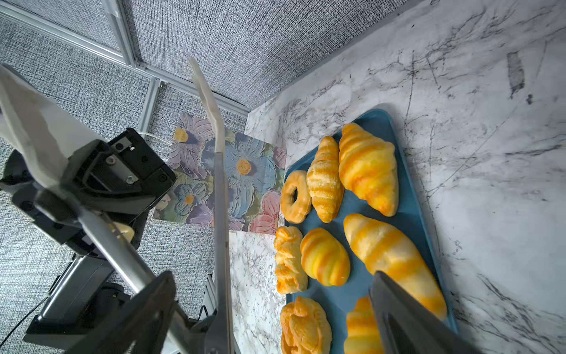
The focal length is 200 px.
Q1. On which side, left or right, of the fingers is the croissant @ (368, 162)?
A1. Right.

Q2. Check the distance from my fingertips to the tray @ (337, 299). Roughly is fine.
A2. 26 cm.

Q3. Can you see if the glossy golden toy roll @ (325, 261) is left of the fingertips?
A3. No.

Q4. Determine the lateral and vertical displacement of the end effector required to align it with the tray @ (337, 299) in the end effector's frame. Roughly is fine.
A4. Right: 10 cm and down: 21 cm.

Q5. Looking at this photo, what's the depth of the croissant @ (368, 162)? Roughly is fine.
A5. 25 cm.

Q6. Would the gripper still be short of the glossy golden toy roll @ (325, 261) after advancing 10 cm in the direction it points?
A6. Yes.

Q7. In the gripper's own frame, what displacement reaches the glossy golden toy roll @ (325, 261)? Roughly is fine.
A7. Right: 7 cm, down: 15 cm and forward: 14 cm.

